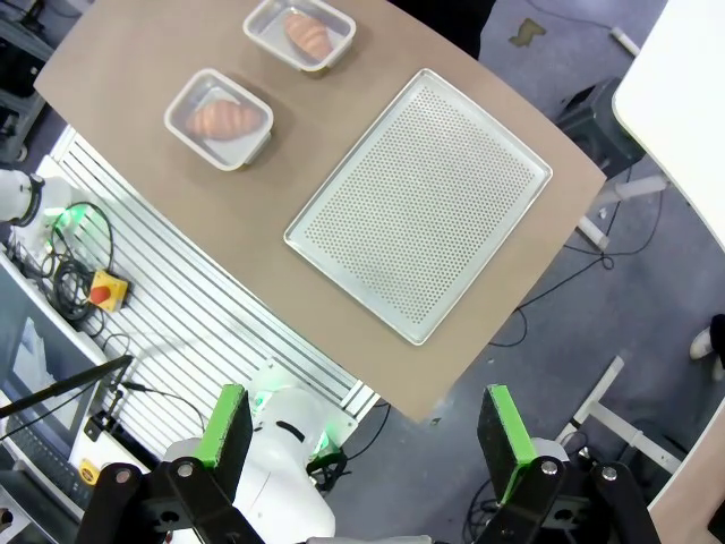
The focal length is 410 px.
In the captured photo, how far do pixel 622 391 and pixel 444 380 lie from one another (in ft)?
4.693

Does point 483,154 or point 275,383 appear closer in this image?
point 483,154

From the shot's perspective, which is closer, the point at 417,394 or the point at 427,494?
the point at 417,394

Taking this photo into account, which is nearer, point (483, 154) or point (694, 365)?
point (483, 154)

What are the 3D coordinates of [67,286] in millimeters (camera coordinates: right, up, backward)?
(-745, -16, -846)

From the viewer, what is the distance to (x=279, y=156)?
0.697 m

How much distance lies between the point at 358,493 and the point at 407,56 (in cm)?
168.2

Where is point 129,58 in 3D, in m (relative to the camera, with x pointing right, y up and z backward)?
(-0.503, 0.478, -0.691)

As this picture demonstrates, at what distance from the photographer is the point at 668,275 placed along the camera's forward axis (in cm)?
156.8

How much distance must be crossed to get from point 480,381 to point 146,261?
1.331 metres

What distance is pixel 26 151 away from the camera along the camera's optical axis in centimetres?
164.5

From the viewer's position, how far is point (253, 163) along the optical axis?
69.9cm

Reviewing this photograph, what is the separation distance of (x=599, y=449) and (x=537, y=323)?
737mm

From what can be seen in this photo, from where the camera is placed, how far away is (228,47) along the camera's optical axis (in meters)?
0.687

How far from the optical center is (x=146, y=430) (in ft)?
2.857

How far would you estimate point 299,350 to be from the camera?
33.52 inches

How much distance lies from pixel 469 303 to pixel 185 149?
59.7 cm

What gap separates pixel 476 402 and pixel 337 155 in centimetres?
129.1

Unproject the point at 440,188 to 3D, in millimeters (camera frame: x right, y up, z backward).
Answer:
(134, 158, -693)

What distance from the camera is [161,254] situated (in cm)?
85.0

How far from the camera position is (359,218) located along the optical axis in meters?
0.698
